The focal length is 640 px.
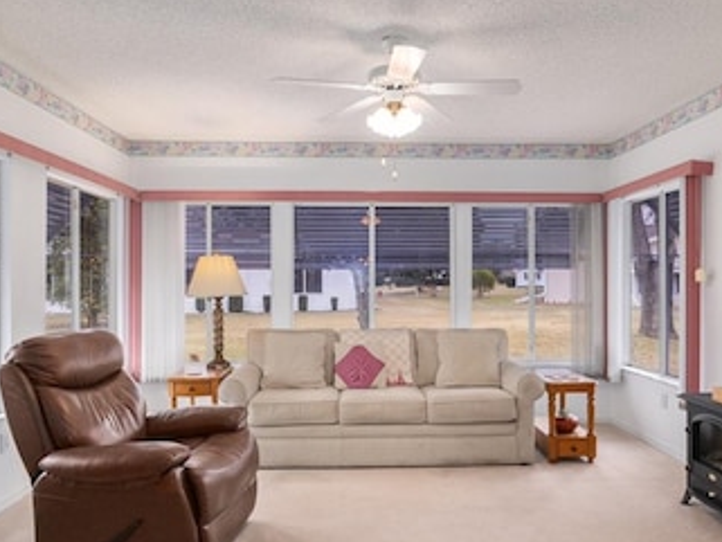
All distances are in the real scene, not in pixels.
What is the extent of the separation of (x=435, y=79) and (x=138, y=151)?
3.07 meters

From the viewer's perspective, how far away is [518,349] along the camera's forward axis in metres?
5.97

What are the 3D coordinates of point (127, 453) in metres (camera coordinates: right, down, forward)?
(-0.98, 0.77, 2.72)

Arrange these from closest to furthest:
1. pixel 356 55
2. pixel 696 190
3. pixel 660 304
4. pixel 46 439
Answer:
pixel 46 439
pixel 356 55
pixel 696 190
pixel 660 304

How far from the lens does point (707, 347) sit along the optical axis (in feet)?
14.0

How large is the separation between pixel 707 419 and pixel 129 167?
492cm

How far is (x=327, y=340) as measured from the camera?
5.15 metres

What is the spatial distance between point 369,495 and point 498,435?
113 cm

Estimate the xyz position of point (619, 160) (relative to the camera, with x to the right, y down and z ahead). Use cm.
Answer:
(231, -97, 566)

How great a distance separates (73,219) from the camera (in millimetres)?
4881

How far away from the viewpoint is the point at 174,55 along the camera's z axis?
362 cm

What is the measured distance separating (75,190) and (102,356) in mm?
1964

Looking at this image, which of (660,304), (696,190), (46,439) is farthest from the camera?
(660,304)

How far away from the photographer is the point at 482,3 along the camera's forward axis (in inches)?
113

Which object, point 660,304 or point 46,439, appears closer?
point 46,439

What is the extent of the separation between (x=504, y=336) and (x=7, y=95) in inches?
150

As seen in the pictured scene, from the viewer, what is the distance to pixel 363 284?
6036mm

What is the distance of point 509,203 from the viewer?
585 cm

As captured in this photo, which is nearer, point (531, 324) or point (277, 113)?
point (277, 113)

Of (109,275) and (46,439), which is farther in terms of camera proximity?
(109,275)

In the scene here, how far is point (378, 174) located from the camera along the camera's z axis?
19.3ft

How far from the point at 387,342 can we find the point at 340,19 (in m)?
2.74

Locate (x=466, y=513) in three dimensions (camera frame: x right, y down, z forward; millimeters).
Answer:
(599, 1369, 3557)
